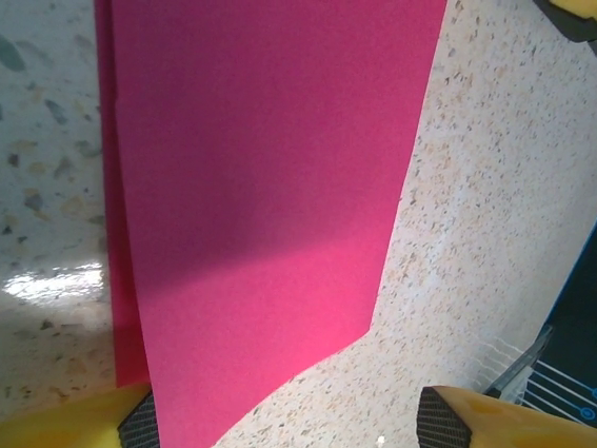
Given the gripper's current pointing direction, how far ahead of the fingertips is the pink paper at (269, 113)? Tell me briefly.

2.6 cm or so.

In the wrist cam view, is the pink paper at (269, 113) up or down from where the gripper points, and by how much? Tell me briefly.

A correction of 5.9 cm up.

Side offset from my fingertips to the pink paper at (269, 113)? Tell me briefly.

For the pink paper at (269, 113): 0.6 cm left.

